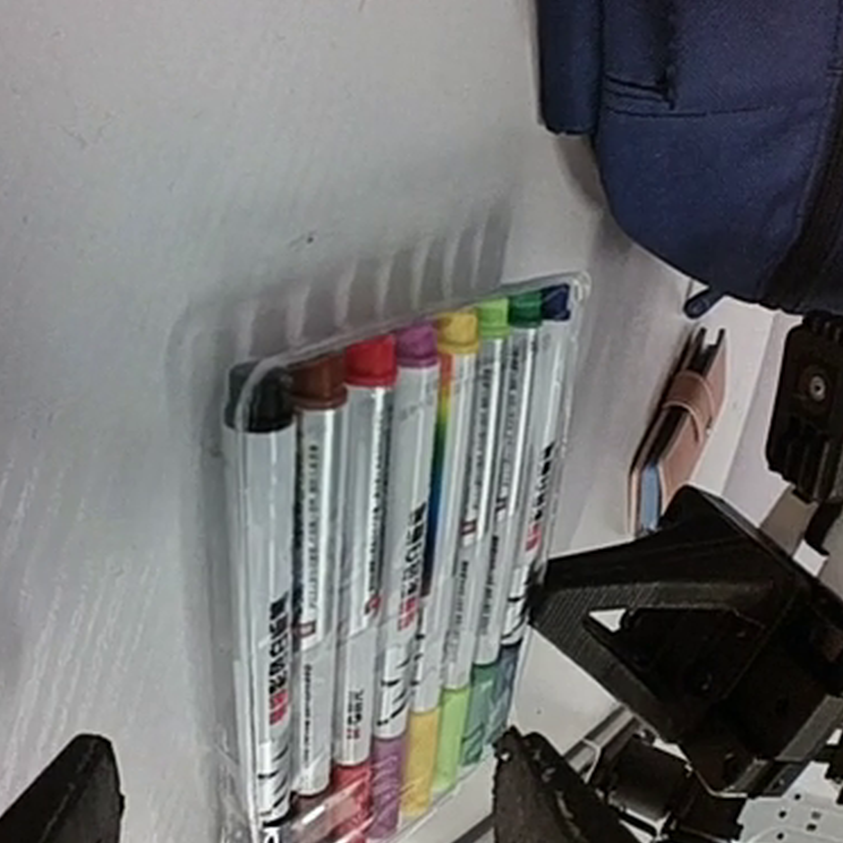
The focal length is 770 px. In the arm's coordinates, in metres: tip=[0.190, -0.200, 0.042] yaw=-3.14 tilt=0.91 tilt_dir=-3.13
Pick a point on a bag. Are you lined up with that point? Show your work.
Bag: pixel (794, 37)
Spot straight below the gripper: (114, 630)
Gap right in the picture ≈ 0.125 m
Gap up in the picture ≈ 0.096 m
Picture right, in the arm's axes = (cos(yaw), sin(yaw)) = (cos(-3.14), sin(-3.14)) = (-1.000, -0.002)
Picture up, in the arm's axes = (-sin(yaw), cos(yaw)) = (0.002, -1.000)
Move = gap right × picture right + gap up × picture up = 0.125 × (-1.000, -0.002) + 0.096 × (0.002, -1.000) = (-0.125, -0.096) m
New position = tip + move = (0.190, -0.200) + (-0.125, -0.096) = (0.065, -0.296) m
Length of the move = √((-0.125)² + (-0.096)²) = 0.158 m
Lined up (within 0.02 m)? 0.158 ≥ 0.02, so no
